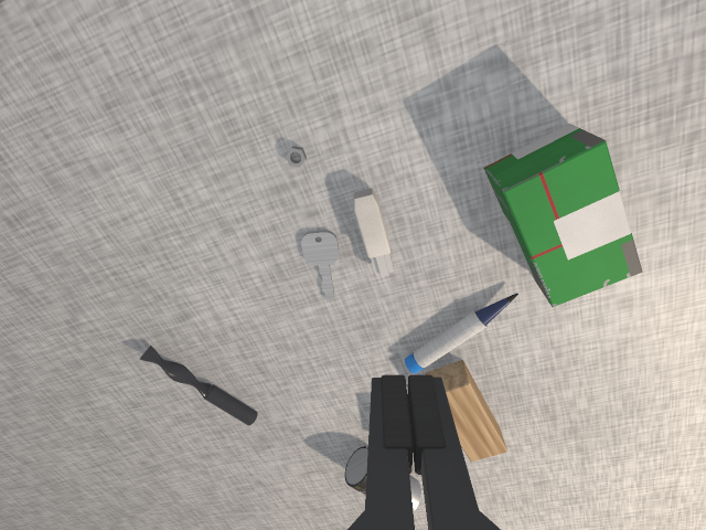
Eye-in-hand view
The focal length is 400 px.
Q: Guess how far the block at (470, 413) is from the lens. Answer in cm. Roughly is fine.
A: 29 cm
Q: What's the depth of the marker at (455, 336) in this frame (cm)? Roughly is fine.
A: 27 cm
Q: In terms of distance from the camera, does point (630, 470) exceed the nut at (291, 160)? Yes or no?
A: Yes
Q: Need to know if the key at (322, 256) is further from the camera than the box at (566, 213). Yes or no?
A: Yes
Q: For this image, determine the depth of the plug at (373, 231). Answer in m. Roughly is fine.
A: 0.23 m
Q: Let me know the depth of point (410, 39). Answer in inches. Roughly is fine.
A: 8 in
